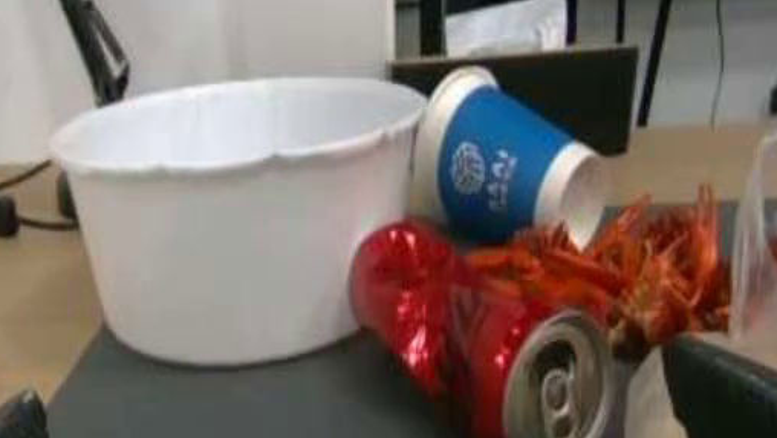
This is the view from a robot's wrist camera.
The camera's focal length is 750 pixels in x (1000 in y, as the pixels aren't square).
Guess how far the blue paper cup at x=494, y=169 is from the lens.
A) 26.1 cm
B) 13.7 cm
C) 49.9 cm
C) 49.9 cm
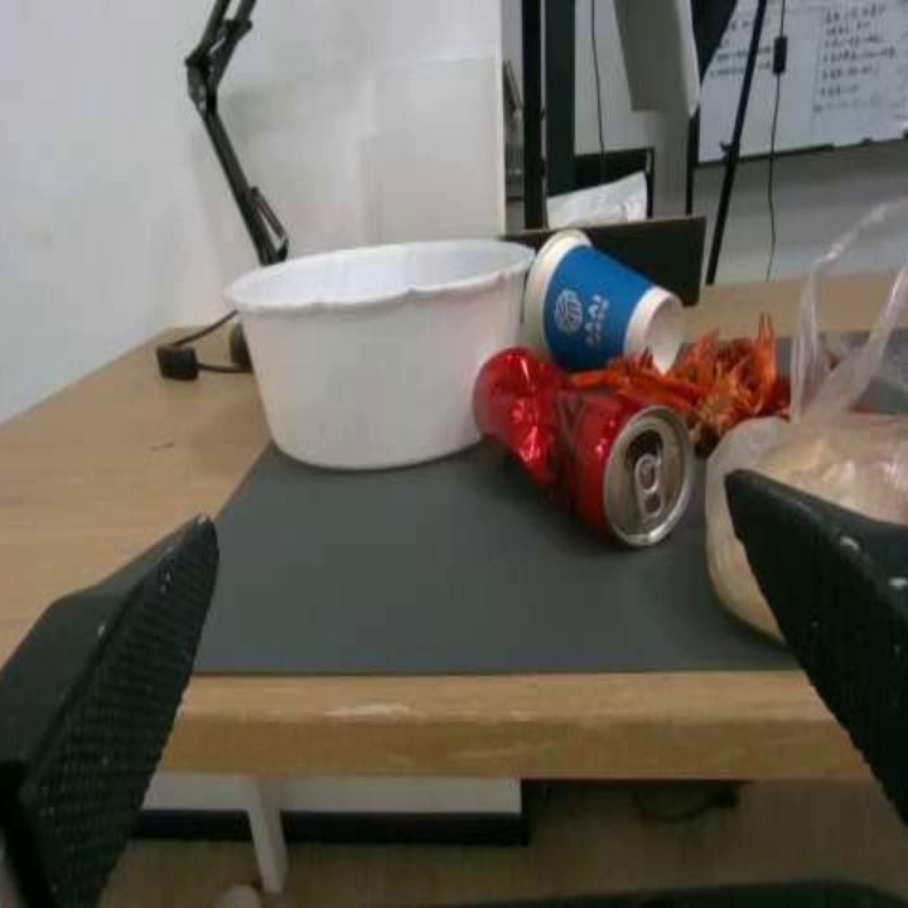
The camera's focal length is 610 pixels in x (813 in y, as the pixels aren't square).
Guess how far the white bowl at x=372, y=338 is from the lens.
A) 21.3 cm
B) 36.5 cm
B) 36.5 cm
